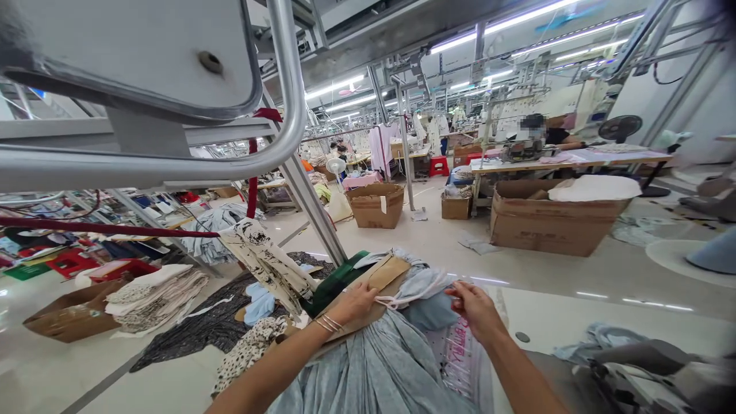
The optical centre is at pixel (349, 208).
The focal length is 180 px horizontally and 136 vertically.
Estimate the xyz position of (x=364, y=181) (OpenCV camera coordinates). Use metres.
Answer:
(0.270, -0.623, 3.180)

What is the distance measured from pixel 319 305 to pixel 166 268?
8.430ft

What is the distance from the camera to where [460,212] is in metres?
2.033

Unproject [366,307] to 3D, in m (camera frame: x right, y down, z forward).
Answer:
(0.044, 0.327, 0.451)

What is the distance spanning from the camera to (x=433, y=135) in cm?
414.6

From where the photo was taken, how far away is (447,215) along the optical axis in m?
2.082

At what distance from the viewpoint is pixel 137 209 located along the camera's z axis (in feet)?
5.212

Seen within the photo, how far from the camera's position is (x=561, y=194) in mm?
1478

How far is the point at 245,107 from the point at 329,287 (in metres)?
0.745

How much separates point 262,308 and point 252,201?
5.369 feet

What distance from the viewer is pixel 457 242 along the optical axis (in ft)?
6.004

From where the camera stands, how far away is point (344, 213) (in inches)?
104.35

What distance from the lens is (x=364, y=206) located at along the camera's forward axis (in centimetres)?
205.8

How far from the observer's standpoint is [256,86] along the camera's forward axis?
0.530 feet

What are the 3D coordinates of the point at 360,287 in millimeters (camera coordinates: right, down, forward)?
(32, 287, 496)

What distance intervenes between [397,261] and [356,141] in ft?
15.478
